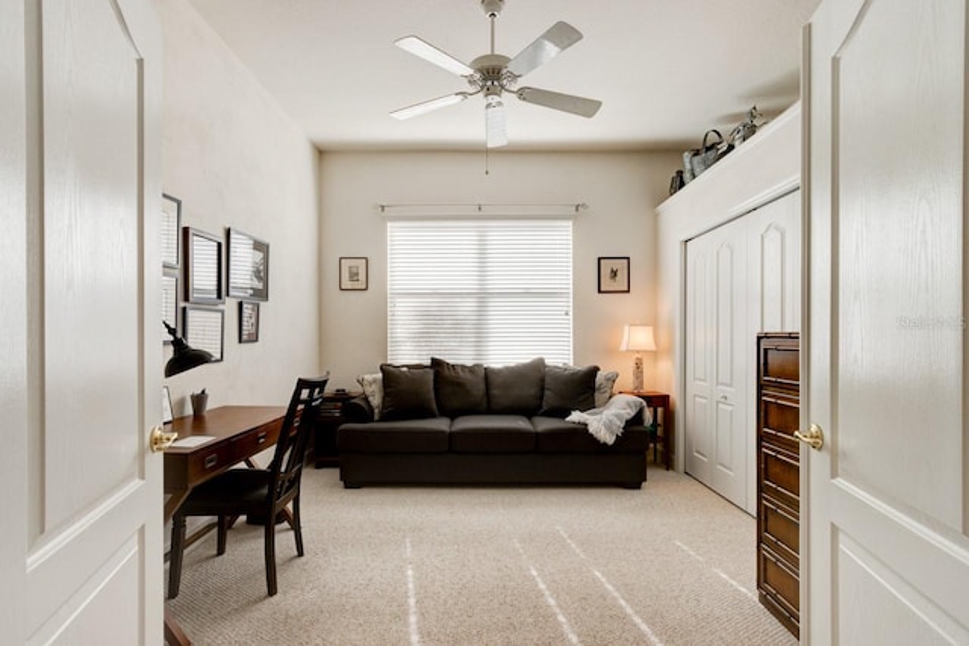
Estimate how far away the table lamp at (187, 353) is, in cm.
215.8
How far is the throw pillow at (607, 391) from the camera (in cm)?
472.3
